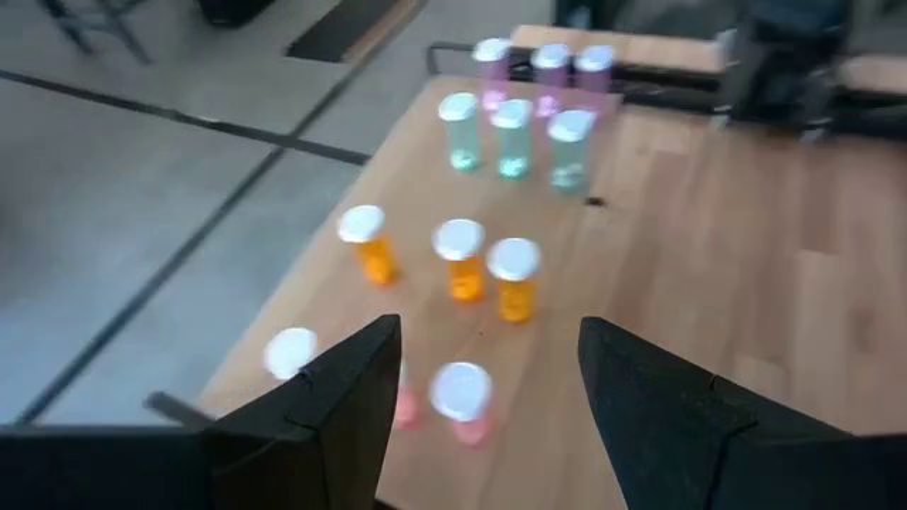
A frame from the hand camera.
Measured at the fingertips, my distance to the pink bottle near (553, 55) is 13.7 inches.
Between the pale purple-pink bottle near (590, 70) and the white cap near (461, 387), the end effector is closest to the white cap.
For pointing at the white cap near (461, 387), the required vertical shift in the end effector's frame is down.
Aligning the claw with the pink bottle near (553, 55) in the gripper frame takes 2.8 inches to the right and 3.3 inches up.
